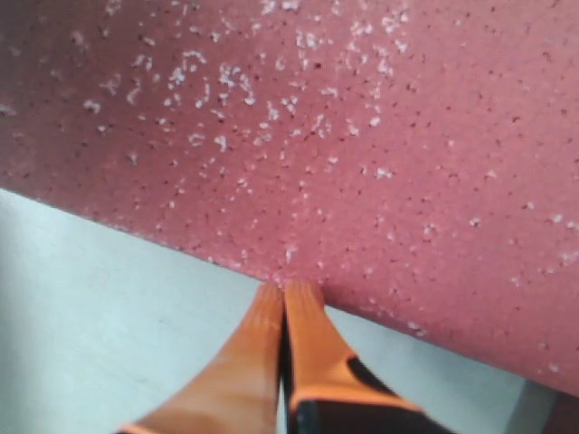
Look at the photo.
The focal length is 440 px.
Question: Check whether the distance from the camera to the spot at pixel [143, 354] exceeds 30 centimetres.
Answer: nope

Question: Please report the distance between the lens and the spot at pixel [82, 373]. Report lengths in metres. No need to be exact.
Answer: 0.19

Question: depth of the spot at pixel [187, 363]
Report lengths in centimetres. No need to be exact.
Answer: 19

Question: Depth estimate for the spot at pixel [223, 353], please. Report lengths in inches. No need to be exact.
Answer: 3

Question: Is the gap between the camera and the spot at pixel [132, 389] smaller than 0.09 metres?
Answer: nope

